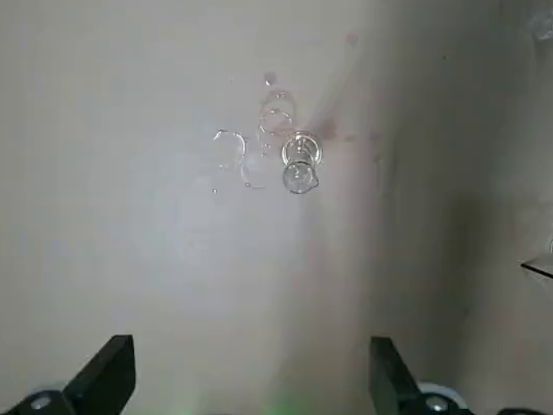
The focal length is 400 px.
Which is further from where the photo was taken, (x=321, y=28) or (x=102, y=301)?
(x=102, y=301)

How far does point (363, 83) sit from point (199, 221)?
12.56 inches

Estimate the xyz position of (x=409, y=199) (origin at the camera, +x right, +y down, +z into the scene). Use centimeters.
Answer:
(20.0, -1.2, 60.3)

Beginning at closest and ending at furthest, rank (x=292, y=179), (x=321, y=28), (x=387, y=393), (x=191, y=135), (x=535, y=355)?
1. (x=387, y=393)
2. (x=292, y=179)
3. (x=321, y=28)
4. (x=191, y=135)
5. (x=535, y=355)

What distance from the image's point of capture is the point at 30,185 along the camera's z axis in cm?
62.6

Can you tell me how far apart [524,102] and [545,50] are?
0.072m

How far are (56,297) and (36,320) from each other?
0.061 m

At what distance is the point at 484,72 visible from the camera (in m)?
0.556

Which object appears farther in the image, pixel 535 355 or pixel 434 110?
pixel 535 355

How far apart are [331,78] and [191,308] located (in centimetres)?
42.4

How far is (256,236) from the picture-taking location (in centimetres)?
62.8

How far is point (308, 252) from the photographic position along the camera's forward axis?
0.630m

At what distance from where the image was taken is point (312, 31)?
0.553 metres

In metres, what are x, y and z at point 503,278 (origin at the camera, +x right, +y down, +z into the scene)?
(0.358, 0.112, 0.626)

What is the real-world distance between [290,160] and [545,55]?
37.9 centimetres

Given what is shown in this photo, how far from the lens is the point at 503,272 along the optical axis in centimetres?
62.4

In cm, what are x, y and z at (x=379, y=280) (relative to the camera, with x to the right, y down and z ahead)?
(16.3, 11.6, 63.6)

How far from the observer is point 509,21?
53.9cm

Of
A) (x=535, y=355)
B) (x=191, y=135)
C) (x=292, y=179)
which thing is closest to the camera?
(x=292, y=179)

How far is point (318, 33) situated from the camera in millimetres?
553

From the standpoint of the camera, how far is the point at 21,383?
71.6 centimetres

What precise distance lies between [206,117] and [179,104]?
0.145ft

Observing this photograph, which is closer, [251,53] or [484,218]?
[251,53]
